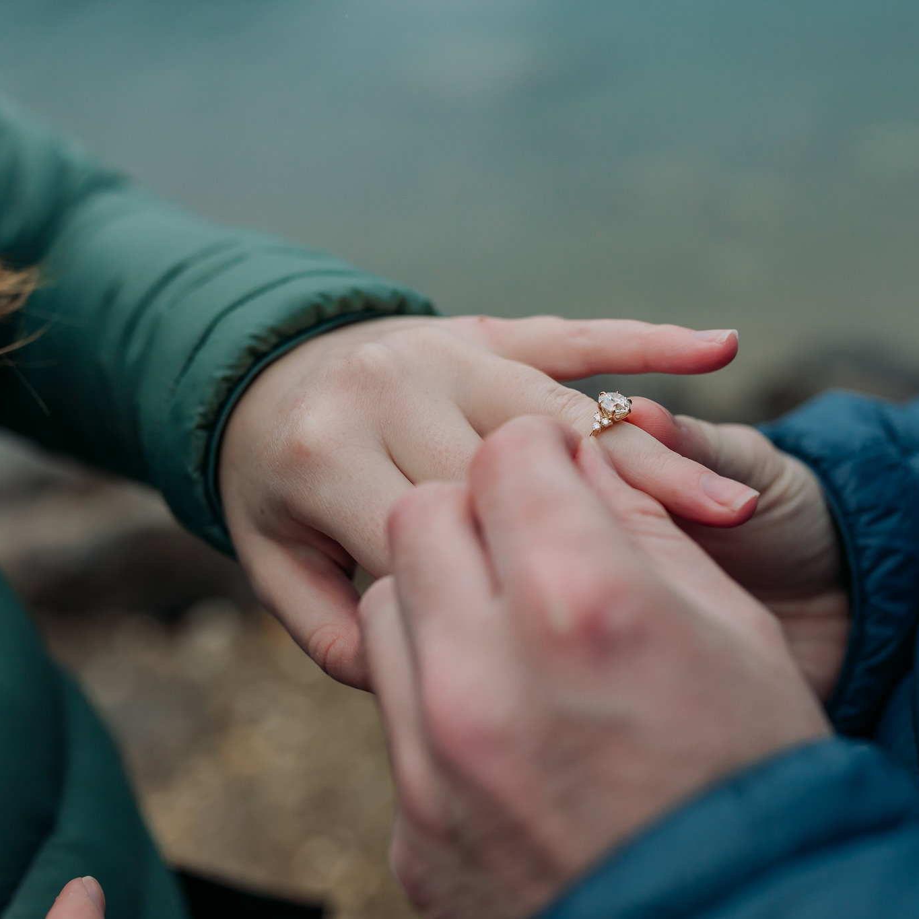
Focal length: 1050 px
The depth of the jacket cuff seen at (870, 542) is 29 centimeters.
